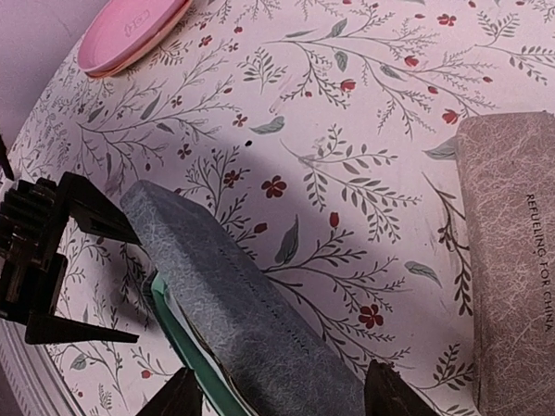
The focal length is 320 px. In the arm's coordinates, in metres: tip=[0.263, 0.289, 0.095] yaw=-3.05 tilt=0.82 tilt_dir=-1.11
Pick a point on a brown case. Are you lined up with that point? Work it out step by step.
Brown case: at (514, 157)
Spot straight below the gripper: (287, 379)
Error right in the image ≈ 0.110 m
Error up in the image ≈ 0.088 m
Image right, in the arm's axes = (cos(yaw), sin(yaw)) = (cos(-3.05), sin(-3.05)) = (-0.996, -0.091)
Image up, in the arm's axes = (-sin(yaw), cos(yaw)) = (0.091, -0.996)
Move = error right × image right + error up × image up = 0.110 × (-0.996, -0.091) + 0.088 × (0.091, -0.996) = (-0.102, -0.098) m
New position = tip + move = (0.263, 0.289) + (-0.102, -0.098) = (0.161, 0.191) m
Distance to move = √((-0.102)² + (-0.098)²) = 0.141 m
Lined up (within 0.02 m)? 0.141 ≥ 0.02, so no
